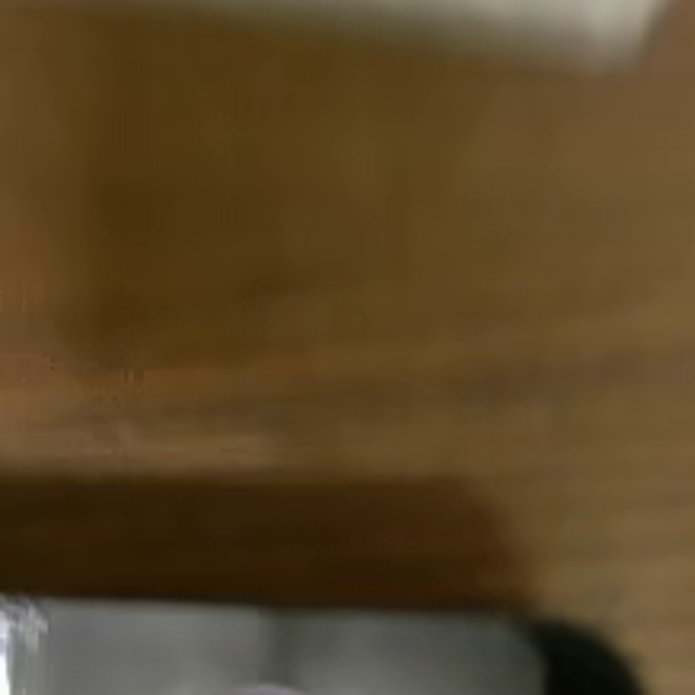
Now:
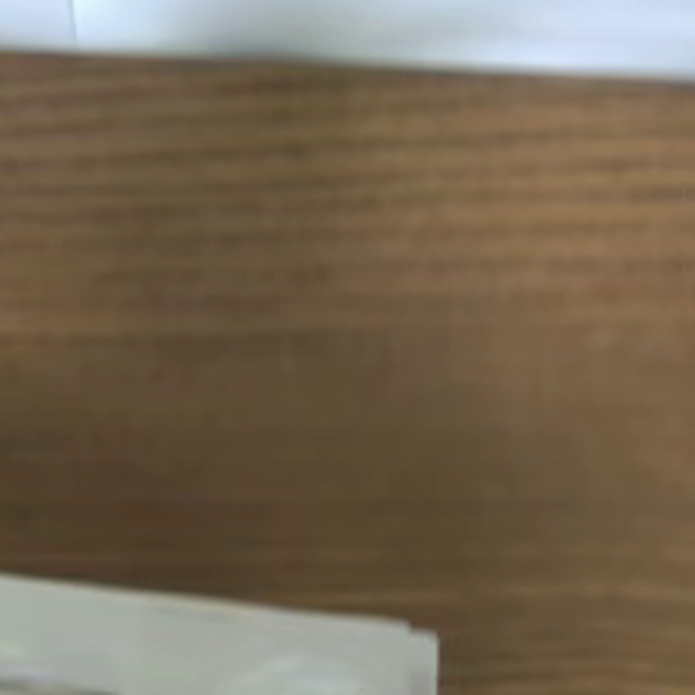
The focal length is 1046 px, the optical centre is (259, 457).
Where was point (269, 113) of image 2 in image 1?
out of view
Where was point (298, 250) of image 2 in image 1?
out of view
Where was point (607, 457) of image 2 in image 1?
out of view
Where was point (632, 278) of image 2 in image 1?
out of view
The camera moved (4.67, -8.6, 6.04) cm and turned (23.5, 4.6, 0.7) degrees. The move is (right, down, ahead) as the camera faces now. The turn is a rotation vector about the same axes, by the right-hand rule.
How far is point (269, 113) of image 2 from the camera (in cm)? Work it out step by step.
In image 1: out of view, so can't triangulate
Depth ≈ 26.2 cm
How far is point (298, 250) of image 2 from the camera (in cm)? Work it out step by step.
In image 1: out of view, so can't triangulate
Depth ≈ 24.8 cm
